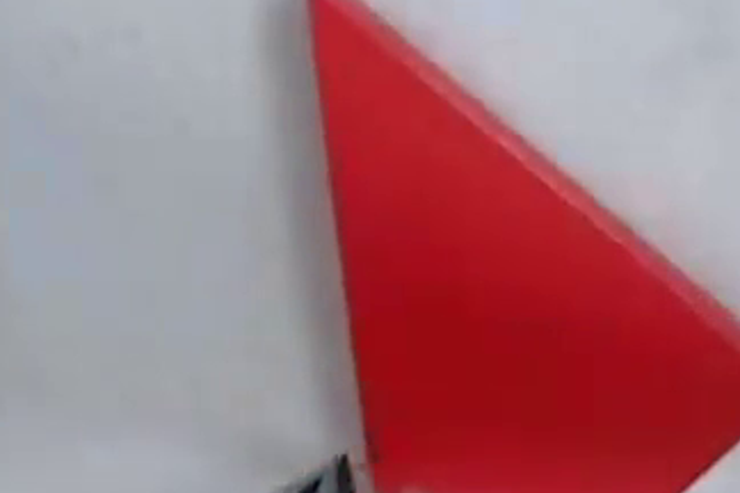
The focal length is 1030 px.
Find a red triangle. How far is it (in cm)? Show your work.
Location: (551, 375)
Opposite edges: (354, 355), (718, 303)
Size in the image = √((718 − 354)² + (355 − 303)²) = 368 px
Real size ≈ 4.3 cm
Distance = focal length × real size ÷ size in the image = 1030 × 4.3 ÷ 368 = 12.0 cm
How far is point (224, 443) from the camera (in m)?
0.136
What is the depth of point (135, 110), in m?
0.118
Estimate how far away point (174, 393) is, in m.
0.133
